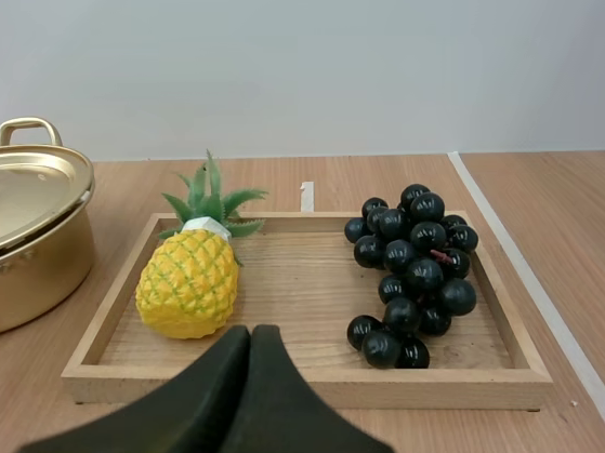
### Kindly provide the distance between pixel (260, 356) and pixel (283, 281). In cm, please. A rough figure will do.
That's roughly 21 cm.

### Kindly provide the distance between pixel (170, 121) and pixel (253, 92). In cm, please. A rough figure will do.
That's roughly 10 cm.

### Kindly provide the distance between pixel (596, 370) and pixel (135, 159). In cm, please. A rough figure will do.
That's roughly 47 cm.

